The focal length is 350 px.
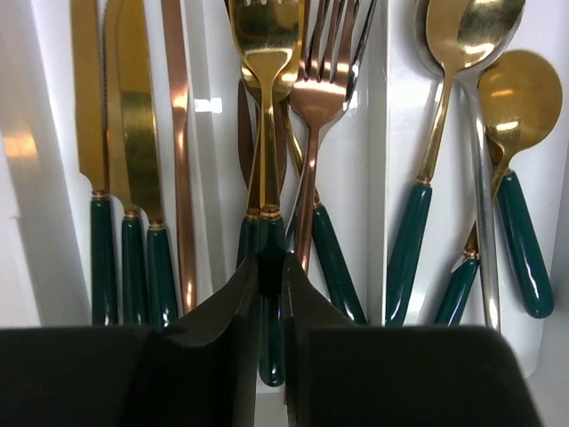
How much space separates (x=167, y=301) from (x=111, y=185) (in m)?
0.065

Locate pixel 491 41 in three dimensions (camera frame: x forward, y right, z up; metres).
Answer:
(0.147, 0.087, 0.074)

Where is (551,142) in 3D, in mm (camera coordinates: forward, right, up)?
(173, 132, 36)

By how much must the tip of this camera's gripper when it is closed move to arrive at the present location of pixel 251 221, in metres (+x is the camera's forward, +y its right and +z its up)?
(0.013, -0.011, 0.017)

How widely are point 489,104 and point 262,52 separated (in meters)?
0.106

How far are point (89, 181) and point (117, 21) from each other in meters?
0.078

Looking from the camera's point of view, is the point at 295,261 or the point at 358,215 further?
the point at 358,215

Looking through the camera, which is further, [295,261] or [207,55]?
[207,55]

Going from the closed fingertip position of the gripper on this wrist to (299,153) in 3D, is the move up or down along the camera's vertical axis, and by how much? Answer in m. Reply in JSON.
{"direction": "up", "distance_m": 0.049}

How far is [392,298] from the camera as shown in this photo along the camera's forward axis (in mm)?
180

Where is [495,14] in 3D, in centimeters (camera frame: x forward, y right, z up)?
(14.2, 8.6, 8.2)

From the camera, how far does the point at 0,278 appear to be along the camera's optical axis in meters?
0.199

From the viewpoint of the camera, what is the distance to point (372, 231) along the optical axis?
18.3cm

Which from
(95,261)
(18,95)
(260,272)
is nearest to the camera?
(260,272)

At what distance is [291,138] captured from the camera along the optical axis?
16.7 cm

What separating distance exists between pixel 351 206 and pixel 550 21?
0.403 ft

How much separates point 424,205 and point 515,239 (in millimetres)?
50

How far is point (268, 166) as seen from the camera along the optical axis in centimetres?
14.8

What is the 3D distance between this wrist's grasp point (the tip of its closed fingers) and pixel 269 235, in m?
0.011

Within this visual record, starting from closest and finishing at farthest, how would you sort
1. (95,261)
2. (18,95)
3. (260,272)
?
(260,272)
(18,95)
(95,261)

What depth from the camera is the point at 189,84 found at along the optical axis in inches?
6.52

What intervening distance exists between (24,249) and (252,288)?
11.3 centimetres

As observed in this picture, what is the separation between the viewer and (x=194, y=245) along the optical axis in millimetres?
185

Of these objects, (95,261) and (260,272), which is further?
(95,261)

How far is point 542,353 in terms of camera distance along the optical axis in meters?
0.200

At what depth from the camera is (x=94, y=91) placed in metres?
0.163

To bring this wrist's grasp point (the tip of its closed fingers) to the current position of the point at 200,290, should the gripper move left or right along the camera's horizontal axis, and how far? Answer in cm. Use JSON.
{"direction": "left", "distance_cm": 4.2}
